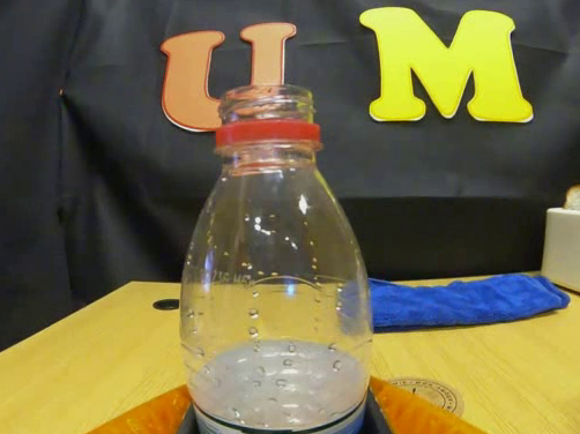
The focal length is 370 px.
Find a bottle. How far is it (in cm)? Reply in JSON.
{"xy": [276, 304], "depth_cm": 8.9}
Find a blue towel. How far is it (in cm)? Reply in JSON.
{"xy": [503, 298], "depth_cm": 44.4}
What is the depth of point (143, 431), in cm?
9.4
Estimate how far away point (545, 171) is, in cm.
58.5
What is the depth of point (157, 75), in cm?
67.9
